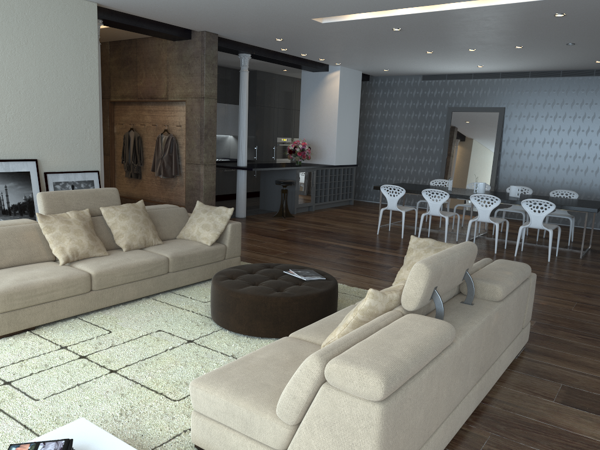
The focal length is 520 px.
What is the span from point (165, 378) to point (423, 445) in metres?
1.65

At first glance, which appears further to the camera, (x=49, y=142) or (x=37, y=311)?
(x=49, y=142)

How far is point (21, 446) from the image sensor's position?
6.77ft

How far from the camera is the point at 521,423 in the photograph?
114 inches

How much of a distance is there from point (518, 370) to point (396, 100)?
9.42 m

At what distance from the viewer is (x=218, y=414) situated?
7.72ft

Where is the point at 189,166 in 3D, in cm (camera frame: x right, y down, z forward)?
(-174, -92, 820)

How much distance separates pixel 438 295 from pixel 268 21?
535 centimetres

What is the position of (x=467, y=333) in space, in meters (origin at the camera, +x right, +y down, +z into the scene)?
(0.84, 0.54, 2.62)

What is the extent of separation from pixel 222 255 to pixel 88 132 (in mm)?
2517

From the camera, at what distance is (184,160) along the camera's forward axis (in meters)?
8.40

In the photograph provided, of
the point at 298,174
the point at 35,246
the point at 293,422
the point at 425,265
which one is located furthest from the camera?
the point at 298,174

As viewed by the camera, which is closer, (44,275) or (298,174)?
(44,275)

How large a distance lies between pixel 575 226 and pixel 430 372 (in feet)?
30.9

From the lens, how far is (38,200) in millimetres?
4533

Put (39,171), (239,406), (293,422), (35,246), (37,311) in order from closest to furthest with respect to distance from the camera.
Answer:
(293,422) → (239,406) → (37,311) → (35,246) → (39,171)

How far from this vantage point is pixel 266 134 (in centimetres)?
1267

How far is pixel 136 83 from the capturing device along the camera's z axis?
8.72m

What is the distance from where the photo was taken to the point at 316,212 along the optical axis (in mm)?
10554

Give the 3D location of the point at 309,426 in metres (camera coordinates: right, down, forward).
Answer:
(0.04, 0.80, 2.05)

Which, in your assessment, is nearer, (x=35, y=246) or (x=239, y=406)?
(x=239, y=406)

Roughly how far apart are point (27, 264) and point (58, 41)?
9.75 feet

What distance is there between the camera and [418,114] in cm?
1184
